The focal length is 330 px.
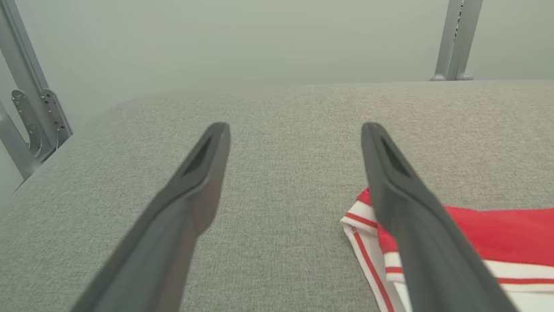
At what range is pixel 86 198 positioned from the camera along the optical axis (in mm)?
312

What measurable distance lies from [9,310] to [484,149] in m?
0.411

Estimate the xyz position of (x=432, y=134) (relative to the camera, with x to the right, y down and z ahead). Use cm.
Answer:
(16.5, -2.3, 34.3)

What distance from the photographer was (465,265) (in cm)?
6.5

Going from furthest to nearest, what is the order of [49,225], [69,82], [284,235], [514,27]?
[69,82]
[514,27]
[49,225]
[284,235]

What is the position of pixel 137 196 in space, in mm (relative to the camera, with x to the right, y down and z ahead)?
(-126, 36, 307)

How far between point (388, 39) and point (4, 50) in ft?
2.954

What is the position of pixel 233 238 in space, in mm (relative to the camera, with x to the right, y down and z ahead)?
(-33, 62, 261)

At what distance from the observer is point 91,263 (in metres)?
0.255

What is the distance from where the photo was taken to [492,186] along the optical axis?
0.921 ft

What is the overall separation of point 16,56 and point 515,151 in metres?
0.987

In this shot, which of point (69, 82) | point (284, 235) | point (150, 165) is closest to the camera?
point (284, 235)

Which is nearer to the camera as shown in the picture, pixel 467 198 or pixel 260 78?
pixel 467 198

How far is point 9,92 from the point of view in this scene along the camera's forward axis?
758mm

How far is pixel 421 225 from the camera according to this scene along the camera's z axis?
0.074 metres

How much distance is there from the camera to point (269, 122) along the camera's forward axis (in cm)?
38.6

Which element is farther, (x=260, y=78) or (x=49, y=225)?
(x=260, y=78)

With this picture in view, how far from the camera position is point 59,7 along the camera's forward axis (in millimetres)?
697

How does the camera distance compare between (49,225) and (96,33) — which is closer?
(49,225)

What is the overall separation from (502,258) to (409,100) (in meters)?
0.247

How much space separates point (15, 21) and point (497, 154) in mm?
949

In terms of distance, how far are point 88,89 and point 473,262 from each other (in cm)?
93.4

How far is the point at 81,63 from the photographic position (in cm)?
78.0
